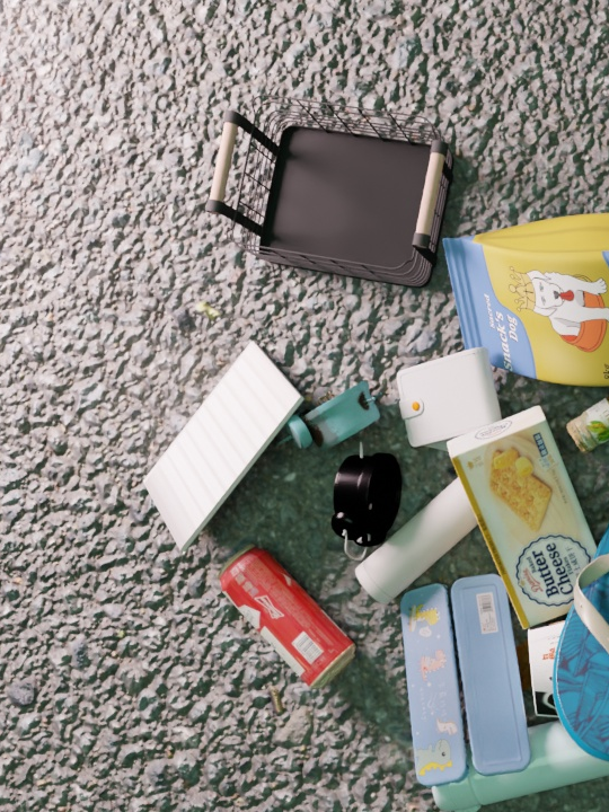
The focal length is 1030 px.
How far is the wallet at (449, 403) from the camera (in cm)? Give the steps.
Edges: (400, 413), (495, 384)
Actual size ≈ 10.6 cm
Apparent size = sqrt((495 - 400)^2 + (413 - 384)^2) = 99 px
Distance = focal length * actual size / apparent size = 1030 * 10.6 / 99 = 110.3 cm
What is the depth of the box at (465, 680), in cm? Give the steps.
Edges: (462, 577), (487, 774)
Actual size ≈ 20.8 cm
Apparent size = sqrt((487 - 462)^2 + (774 - 577)^2) = 199 px
Distance = focal length * actual size / apparent size = 1030 * 20.8 / 199 = 107.7 cm
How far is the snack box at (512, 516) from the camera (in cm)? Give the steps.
Edges: (490, 424), (565, 615)
Actual size ≈ 21.1 cm
Apparent size = sqrt((565 - 490)^2 + (615 - 424)^2) = 205 px
Distance = focal length * actual size / apparent size = 1030 * 21.1 / 205 = 106.0 cm
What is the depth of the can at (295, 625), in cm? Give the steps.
Edges: (232, 559), (339, 672)
Actual size ≈ 17.1 cm
Apparent size = sqrt((339 - 232)^2 + (672 - 559)^2) = 156 px
Distance = focal length * actual size / apparent size = 1030 * 17.1 / 156 = 112.9 cm
